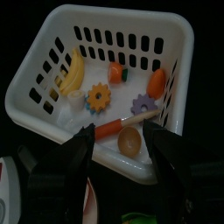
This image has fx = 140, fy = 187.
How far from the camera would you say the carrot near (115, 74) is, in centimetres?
29.5 centimetres
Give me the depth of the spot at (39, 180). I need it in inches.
2.8 inches
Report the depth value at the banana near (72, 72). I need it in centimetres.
31.3 centimetres
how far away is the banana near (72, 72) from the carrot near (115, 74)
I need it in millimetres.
97 millimetres
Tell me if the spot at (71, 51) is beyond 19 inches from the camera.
no
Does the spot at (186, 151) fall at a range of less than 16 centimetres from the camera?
yes
